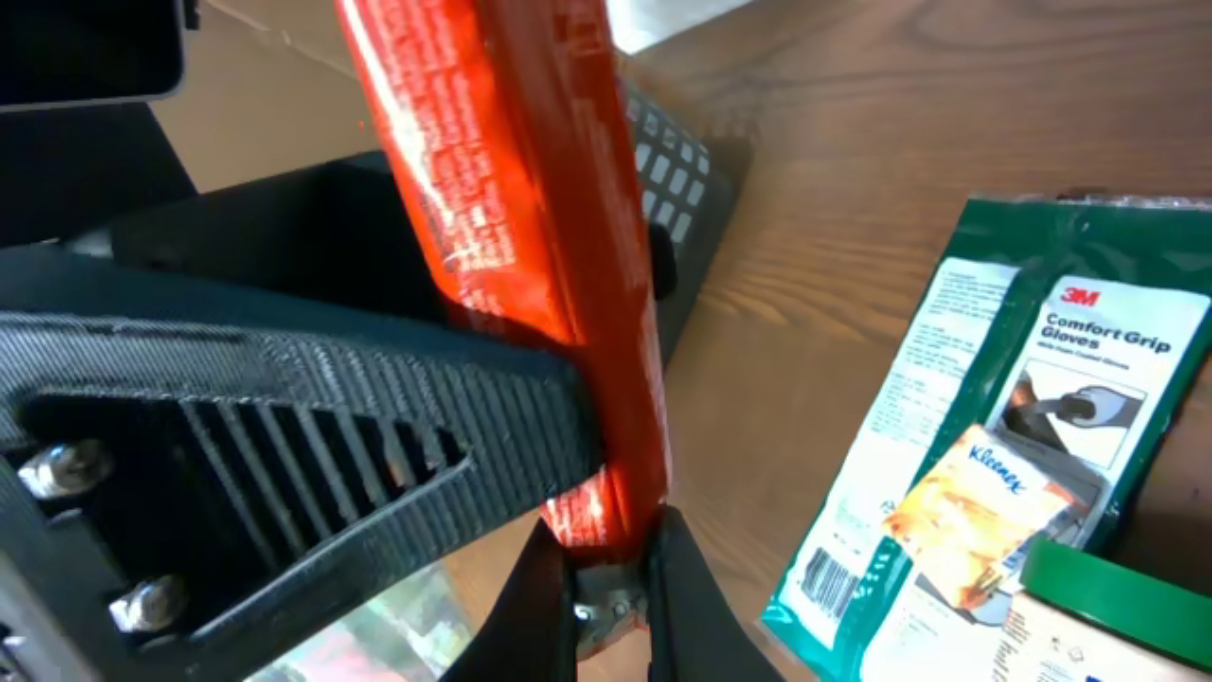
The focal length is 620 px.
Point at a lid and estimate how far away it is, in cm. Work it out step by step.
Location: (1146, 609)
Edges: (1112, 631), (1133, 572)
Apparent span = √((1133 - 1112)² + (631 - 572)²) = 63 px
Actual span ≈ 2.2 cm
Distance from the camera = focal length × actual span / apparent span = 620 × 2.2 / 63 = 21.7 cm
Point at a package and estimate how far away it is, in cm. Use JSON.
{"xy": [1053, 347], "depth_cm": 30.6}
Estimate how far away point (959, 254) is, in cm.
37.5
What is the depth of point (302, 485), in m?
0.08
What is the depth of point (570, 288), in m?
0.07
